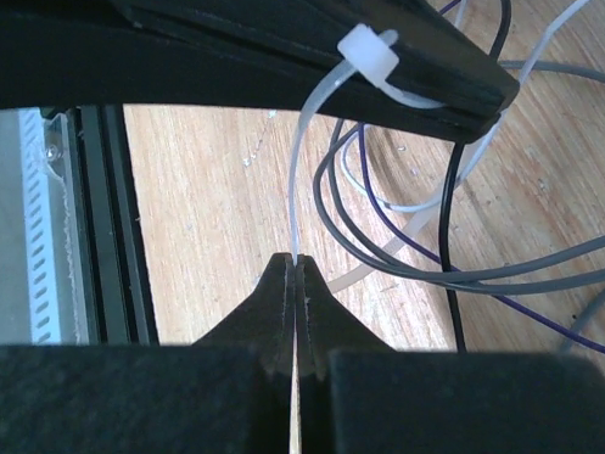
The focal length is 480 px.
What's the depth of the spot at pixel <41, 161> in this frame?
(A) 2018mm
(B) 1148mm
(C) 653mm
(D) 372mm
(D) 372mm
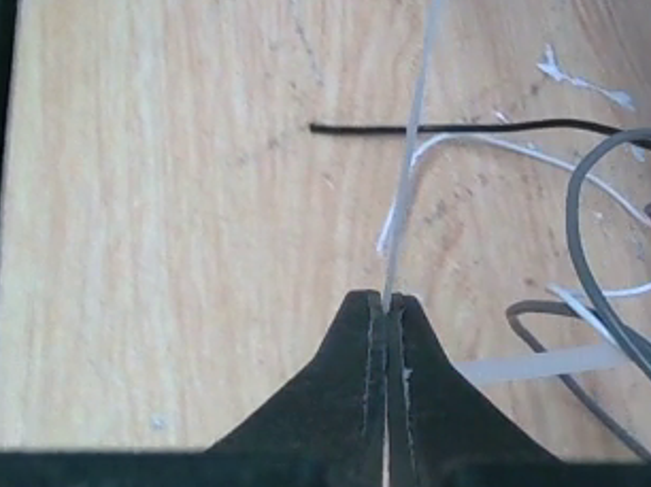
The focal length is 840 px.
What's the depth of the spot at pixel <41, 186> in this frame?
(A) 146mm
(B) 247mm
(B) 247mm
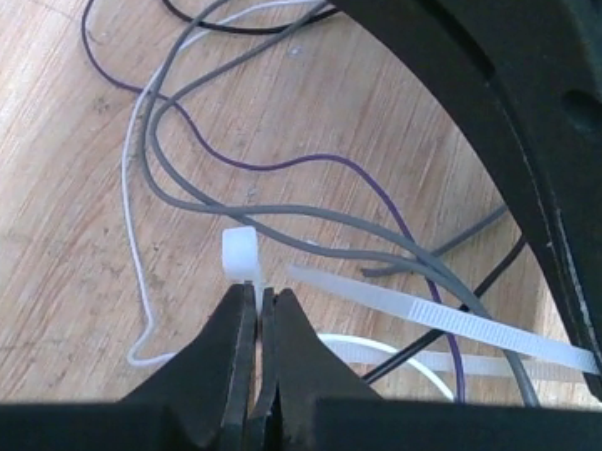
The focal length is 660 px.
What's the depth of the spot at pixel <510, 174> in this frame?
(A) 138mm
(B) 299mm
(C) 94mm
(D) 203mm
(A) 138mm
